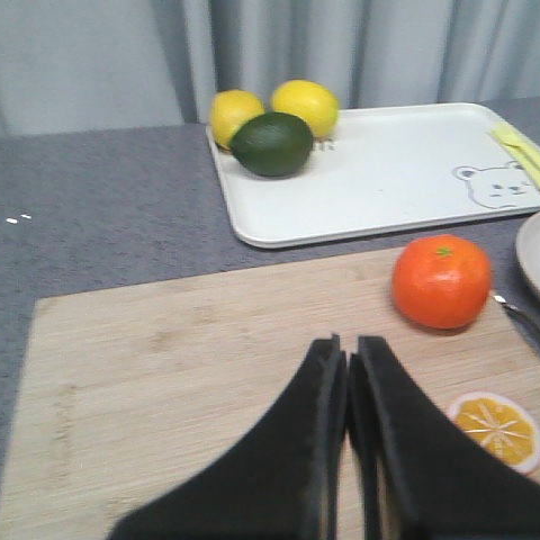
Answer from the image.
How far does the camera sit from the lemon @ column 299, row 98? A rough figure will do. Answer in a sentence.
It's 621 mm away.
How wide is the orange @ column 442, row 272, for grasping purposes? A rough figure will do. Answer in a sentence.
I'd estimate 66 mm.
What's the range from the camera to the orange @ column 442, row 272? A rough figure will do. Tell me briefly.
372 mm, roughly.
